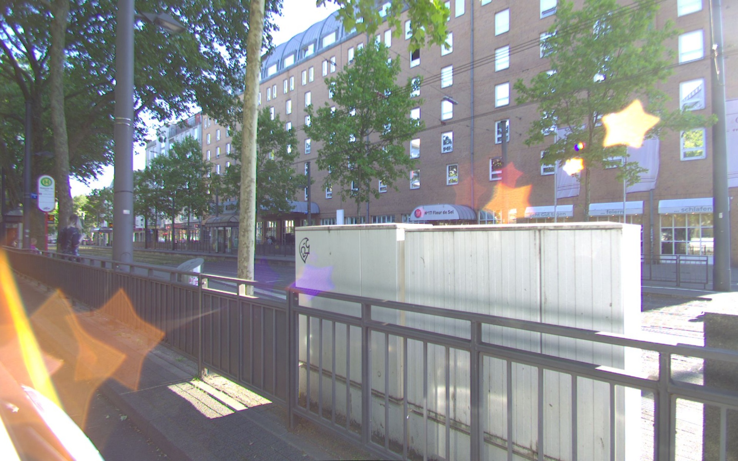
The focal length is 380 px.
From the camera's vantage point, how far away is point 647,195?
2309cm

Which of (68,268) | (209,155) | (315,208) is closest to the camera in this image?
(68,268)

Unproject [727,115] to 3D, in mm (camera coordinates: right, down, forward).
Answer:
(10957, -3333, 11539)

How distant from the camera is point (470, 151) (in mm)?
31138

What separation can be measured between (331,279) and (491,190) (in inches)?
753

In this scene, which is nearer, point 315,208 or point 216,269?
point 216,269

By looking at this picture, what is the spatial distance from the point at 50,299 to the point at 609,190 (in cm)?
2797

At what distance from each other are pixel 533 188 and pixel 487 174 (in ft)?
12.4

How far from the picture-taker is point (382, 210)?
123ft

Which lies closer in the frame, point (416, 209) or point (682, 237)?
point (682, 237)

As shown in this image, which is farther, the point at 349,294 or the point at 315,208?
the point at 315,208

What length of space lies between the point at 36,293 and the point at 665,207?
28783 millimetres

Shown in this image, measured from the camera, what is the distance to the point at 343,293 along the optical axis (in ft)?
36.8

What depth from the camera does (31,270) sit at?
11051mm

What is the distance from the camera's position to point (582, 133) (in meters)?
13.0

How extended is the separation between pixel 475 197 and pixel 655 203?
11594 mm

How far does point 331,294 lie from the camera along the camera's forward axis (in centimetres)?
1095

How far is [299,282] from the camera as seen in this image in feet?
46.7

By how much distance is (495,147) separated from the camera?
29.7m

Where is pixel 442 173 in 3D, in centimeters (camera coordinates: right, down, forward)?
(683, -461, 3285)

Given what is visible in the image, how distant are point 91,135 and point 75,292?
52.9 feet

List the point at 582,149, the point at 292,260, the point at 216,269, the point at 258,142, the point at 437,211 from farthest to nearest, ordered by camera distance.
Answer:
the point at 437,211, the point at 216,269, the point at 582,149, the point at 258,142, the point at 292,260

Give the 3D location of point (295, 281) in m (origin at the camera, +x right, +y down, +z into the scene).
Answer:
(-2.55, 1.91, 14.35)
